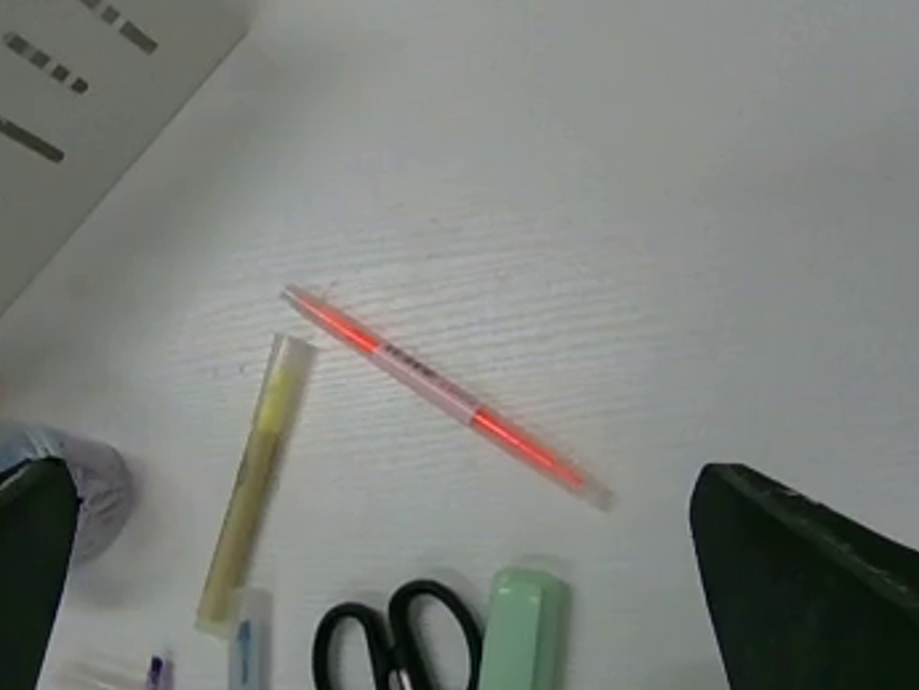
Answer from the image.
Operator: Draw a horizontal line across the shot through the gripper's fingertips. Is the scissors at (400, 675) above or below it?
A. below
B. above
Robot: A
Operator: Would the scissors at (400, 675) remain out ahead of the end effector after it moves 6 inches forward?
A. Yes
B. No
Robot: B
